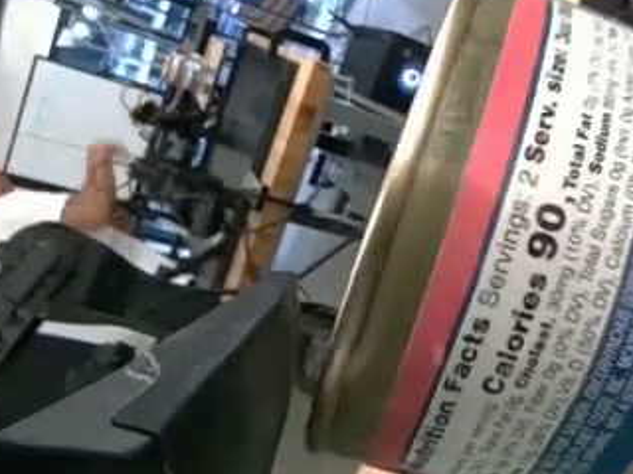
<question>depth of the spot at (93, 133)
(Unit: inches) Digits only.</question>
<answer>146.1</answer>
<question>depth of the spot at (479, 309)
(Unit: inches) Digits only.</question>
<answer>2.9</answer>
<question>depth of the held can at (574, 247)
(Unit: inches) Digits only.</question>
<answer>2.8</answer>
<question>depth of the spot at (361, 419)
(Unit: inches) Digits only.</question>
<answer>3.2</answer>
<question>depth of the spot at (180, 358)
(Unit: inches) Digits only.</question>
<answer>3.0</answer>
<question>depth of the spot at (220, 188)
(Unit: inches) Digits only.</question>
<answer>63.9</answer>
